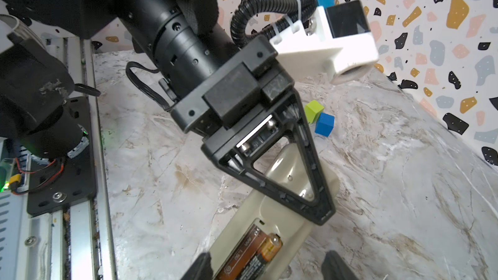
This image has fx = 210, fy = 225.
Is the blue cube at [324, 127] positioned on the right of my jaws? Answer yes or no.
yes
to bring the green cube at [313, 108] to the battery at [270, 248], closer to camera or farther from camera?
closer
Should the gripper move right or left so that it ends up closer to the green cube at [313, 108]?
right
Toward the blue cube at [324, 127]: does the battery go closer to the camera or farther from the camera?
farther
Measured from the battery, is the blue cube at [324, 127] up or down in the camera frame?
up
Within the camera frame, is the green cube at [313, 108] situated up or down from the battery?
up
